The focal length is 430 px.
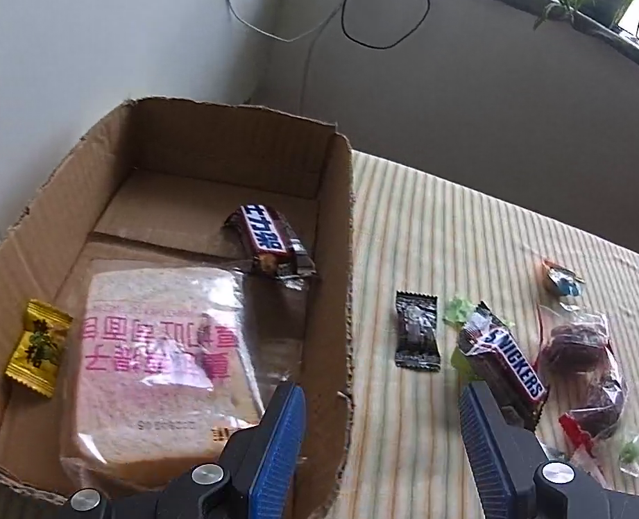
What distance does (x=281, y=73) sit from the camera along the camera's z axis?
28.45 inches

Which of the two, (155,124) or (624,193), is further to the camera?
(624,193)

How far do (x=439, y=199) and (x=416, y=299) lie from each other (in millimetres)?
131

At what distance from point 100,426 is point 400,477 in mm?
141

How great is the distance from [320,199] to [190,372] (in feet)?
0.612

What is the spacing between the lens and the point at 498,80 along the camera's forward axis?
0.642m

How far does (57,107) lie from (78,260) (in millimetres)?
108

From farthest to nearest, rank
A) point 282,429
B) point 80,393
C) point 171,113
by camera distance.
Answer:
point 171,113 > point 80,393 > point 282,429

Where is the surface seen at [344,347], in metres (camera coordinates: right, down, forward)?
(0.010, 0.035, 0.170)

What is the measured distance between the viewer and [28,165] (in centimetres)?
23.1

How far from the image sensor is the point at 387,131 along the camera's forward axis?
0.751 meters

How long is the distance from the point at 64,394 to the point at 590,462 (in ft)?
0.958

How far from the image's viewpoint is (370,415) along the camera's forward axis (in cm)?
20.9

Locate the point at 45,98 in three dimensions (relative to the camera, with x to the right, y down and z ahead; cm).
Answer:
(-18.5, -10.7, 22.6)

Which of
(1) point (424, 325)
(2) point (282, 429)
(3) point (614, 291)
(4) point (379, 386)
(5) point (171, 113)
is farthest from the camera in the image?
(3) point (614, 291)

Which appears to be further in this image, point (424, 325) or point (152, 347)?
point (424, 325)

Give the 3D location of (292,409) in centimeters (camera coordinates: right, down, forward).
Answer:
(-0.8, 3.7, 10.3)

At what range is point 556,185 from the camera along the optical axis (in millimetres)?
736

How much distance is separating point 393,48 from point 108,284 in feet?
2.063

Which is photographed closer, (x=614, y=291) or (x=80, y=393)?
(x=80, y=393)

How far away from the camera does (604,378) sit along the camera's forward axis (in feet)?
0.709

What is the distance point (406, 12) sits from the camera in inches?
23.95

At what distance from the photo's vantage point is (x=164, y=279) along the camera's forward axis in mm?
203
